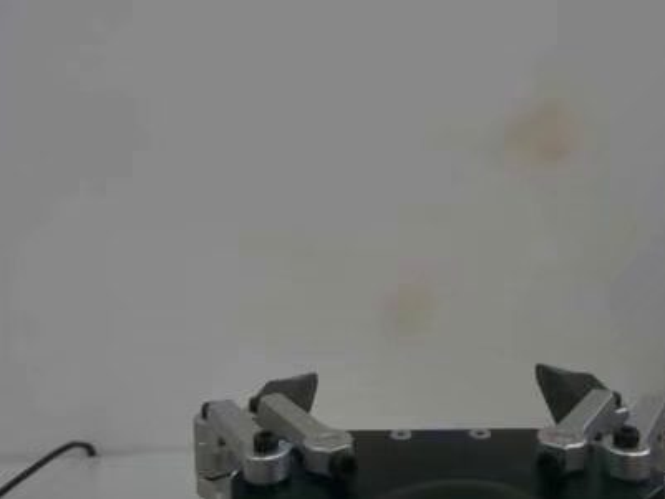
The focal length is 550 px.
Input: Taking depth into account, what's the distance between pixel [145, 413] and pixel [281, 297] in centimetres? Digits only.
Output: 20.0
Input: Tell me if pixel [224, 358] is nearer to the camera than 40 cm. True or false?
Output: False.
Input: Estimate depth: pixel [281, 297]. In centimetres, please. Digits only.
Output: 59.5
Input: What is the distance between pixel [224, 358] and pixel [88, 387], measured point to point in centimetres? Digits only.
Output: 15.2
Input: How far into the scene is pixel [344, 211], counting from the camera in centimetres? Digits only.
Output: 57.6
